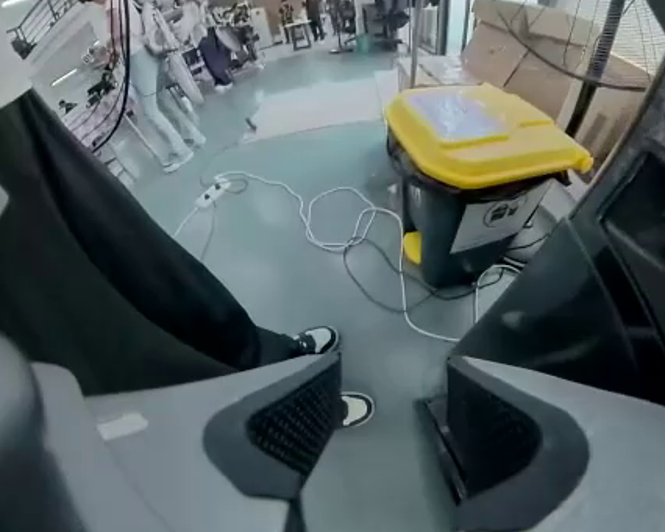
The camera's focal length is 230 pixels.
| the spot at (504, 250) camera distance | 58.6 cm |
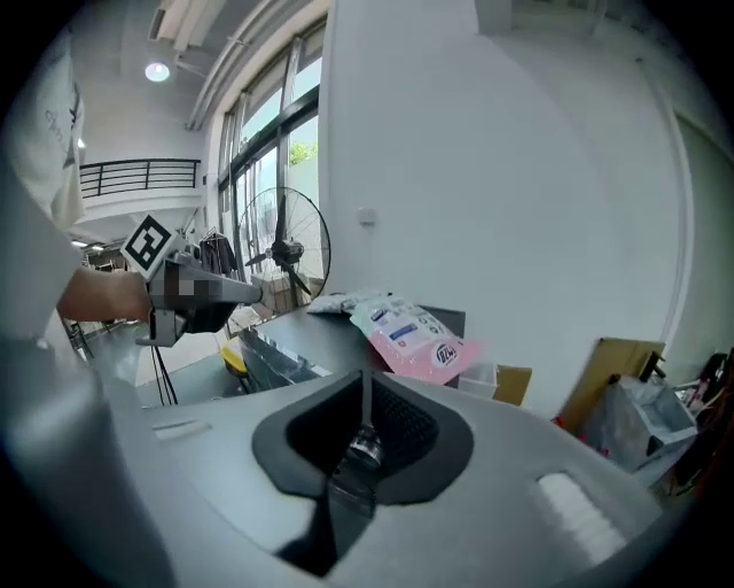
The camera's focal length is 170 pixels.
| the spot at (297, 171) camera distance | 152.2 cm |
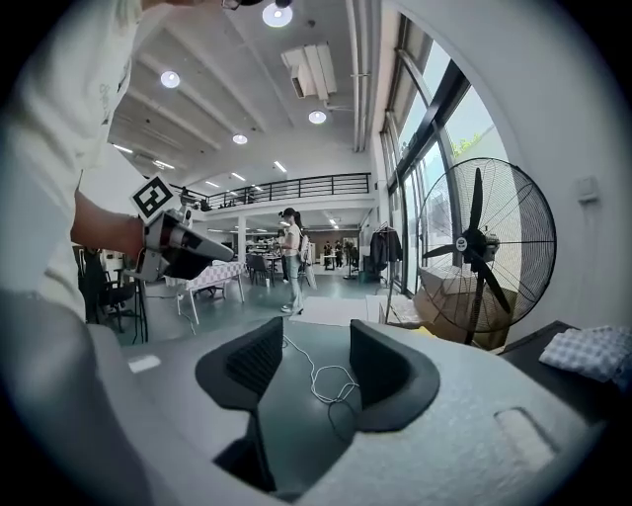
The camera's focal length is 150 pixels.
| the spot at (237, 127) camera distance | 357.5 cm |
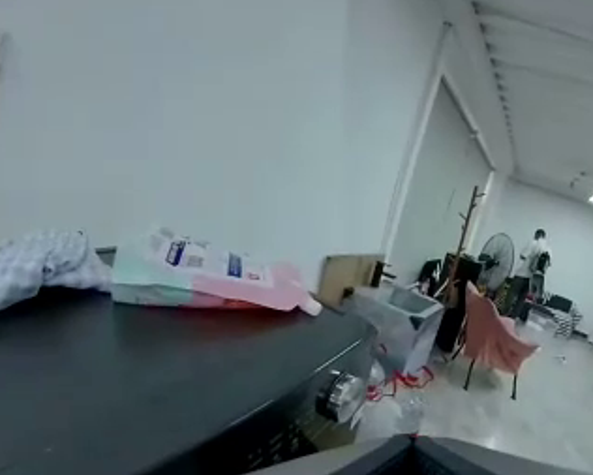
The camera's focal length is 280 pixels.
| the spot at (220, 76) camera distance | 86.3 cm |
